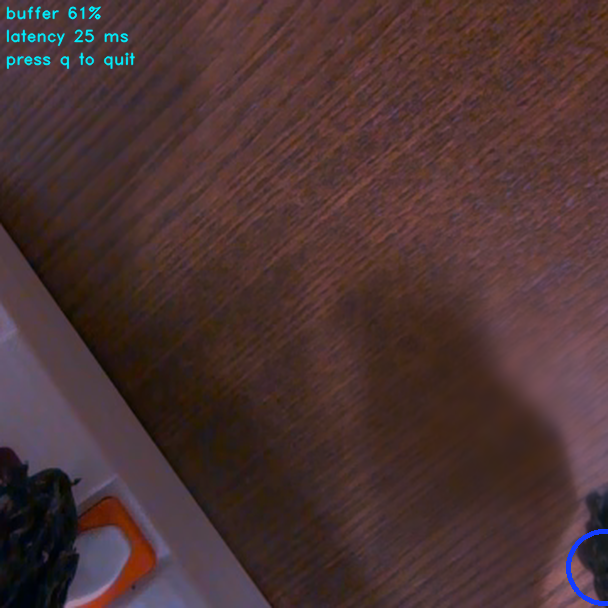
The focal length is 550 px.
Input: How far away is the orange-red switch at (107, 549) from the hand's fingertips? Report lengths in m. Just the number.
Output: 0.043
